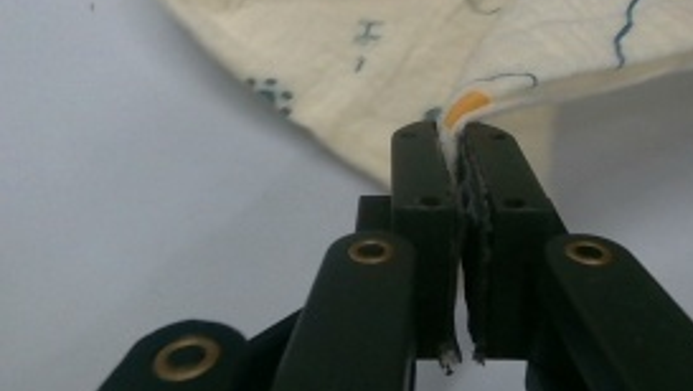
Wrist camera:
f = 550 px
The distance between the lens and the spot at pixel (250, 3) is 20.6 centimeters.
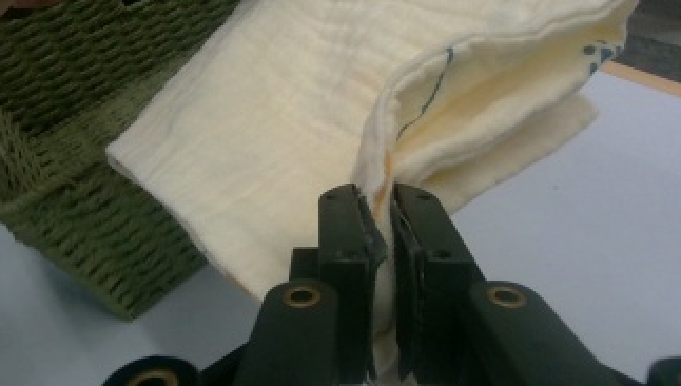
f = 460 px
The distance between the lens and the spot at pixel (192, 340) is 27.8 centimeters.
